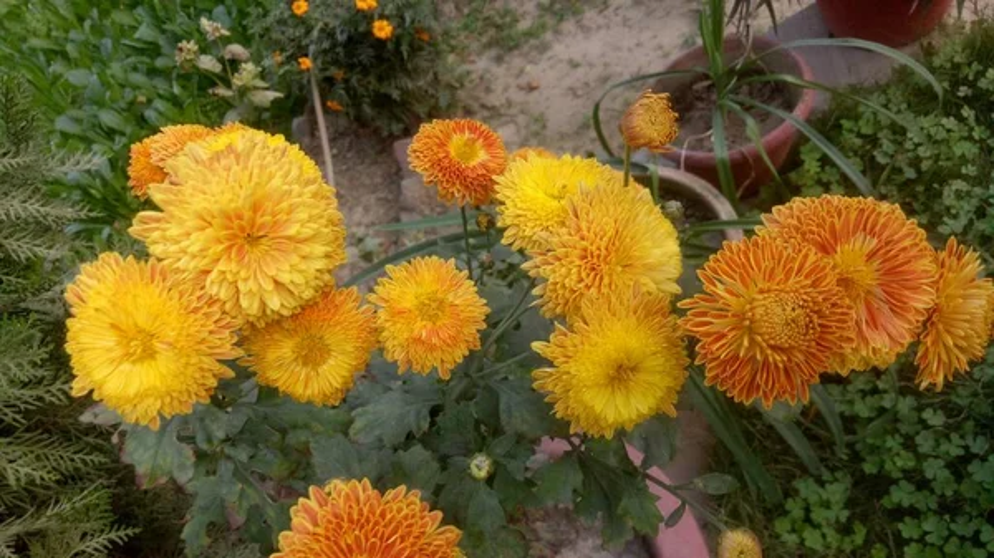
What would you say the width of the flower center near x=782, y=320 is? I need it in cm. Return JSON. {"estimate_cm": 3.4}
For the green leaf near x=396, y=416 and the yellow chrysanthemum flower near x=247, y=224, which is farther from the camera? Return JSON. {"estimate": "green leaf"}
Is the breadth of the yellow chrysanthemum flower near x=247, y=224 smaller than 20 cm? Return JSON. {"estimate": true}
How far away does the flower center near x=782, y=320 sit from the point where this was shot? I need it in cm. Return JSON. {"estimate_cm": 63.0}
